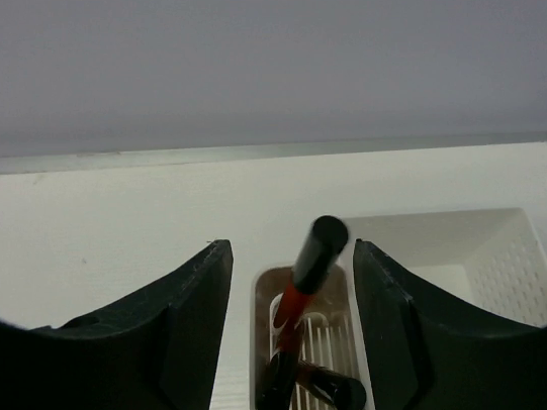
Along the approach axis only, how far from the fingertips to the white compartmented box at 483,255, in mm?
73 mm forward.
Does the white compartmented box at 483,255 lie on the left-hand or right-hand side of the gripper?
The white compartmented box at 483,255? right.
